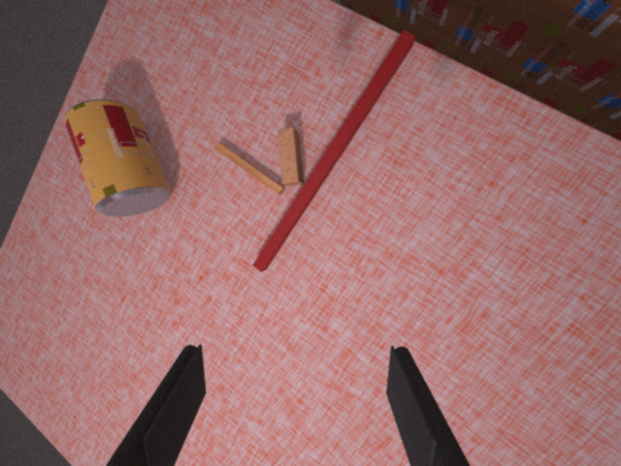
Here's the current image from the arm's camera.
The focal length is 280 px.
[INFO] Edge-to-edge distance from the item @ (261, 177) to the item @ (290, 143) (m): 0.005 m
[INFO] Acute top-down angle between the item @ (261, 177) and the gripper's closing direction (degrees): 34°
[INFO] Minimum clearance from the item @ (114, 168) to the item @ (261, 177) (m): 0.067 m
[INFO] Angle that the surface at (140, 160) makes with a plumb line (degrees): 19°
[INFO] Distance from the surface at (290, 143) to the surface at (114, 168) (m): 0.180 m
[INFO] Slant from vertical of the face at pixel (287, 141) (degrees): 90°
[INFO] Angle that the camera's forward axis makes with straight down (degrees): 14°
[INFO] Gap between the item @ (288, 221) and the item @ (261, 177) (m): 0.020 m
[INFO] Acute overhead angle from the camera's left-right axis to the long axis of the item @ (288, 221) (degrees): 56°
